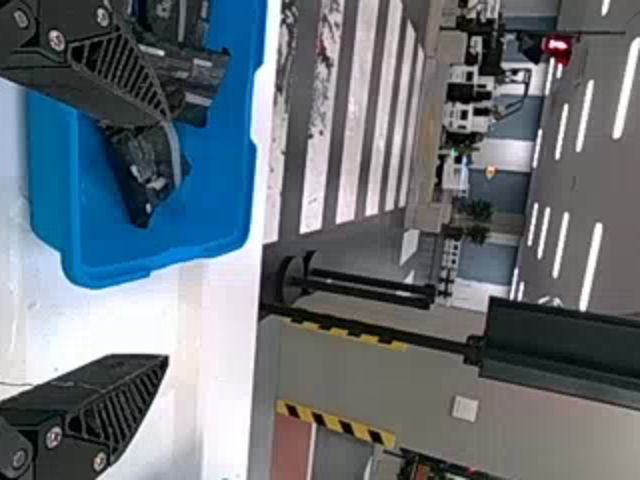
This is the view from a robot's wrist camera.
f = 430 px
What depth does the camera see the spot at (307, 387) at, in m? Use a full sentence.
The range from the camera to the spot at (307, 387) is 2.78 m.

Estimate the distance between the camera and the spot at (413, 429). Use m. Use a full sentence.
In this image, the depth of the spot at (413, 429) is roughly 2.55 m.

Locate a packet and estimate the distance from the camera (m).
(145, 173), 0.38 m

